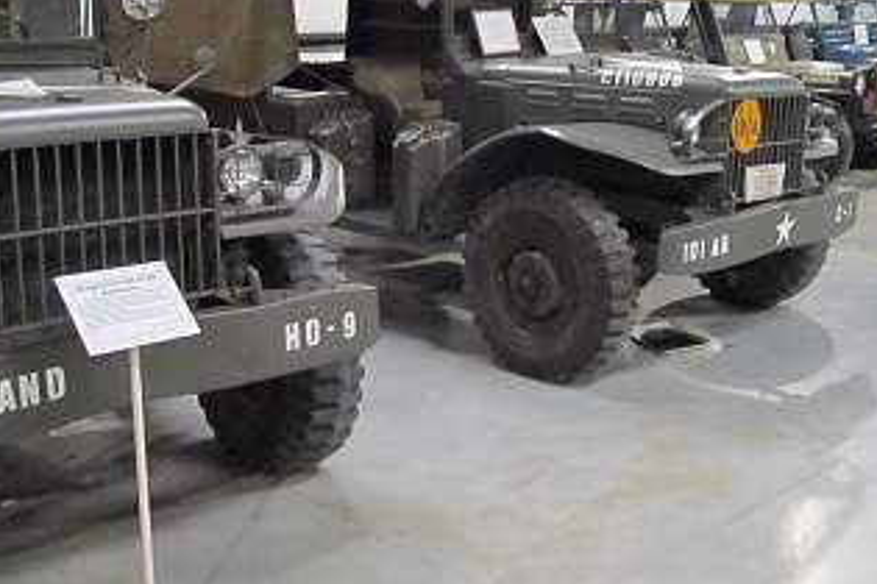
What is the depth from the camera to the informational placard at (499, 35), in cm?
558.2
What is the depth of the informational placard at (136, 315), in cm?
258.0
